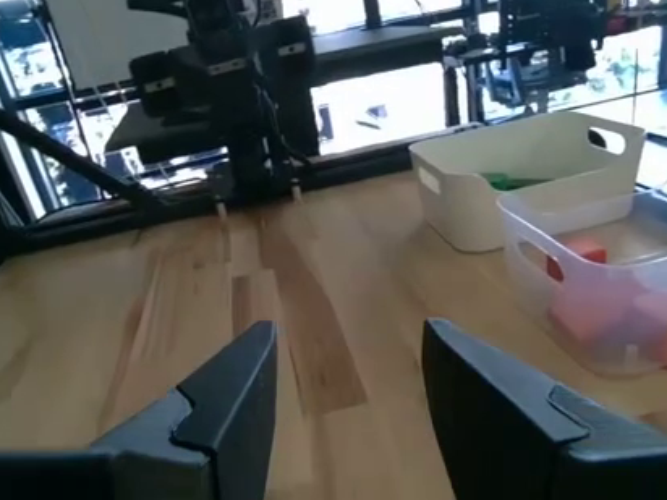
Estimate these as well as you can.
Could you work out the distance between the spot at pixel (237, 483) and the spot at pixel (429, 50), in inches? 46.9 in
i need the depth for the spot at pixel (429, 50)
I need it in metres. 1.144 m
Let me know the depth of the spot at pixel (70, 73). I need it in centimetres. 284.6 cm
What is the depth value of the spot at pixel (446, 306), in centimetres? 43.2 cm
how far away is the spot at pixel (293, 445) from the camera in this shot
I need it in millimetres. 317 mm
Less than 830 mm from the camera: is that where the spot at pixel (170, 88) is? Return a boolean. true
